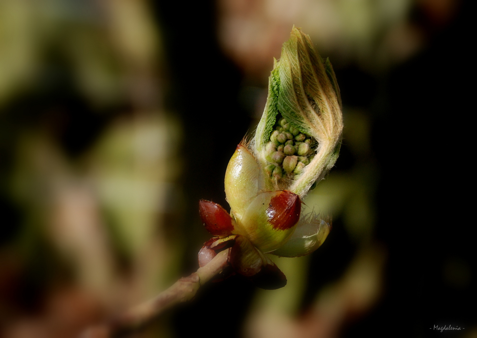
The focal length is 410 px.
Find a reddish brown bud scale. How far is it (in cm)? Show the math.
Location: (284, 210)
Edge pixels: (276, 229), (292, 192)
Apparent size = √((292 - 276)² + (229 - 192)²) = 40 px
True size ≈ 1.1 cm
Distance from the camera = focal length · true size / apparent size = 410 · 1.1 / 40 = 11.3 cm
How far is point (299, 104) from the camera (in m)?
0.123
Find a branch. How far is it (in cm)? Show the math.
Location: (161, 301)
Edge pixels: (82, 337), (228, 263)
Apparent size = √((228 - 82)² + (337 - 263)²) = 164 px
True size ≈ 4.1 cm
Distance from the camera = focal length · true size / apparent size = 410 · 4.1 / 164 = 10.2 cm
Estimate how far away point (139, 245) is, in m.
0.115
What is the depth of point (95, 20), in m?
0.107
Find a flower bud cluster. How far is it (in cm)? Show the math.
Location: (288, 151)
Edge pixels: (277, 183), (296, 127)
Apparent size = √((296 - 277)² + (183 - 127)²) = 59 px
True size ≈ 1.8 cm
Distance from the camera = focal length · true size / apparent size = 410 · 1.8 / 59 = 12.5 cm
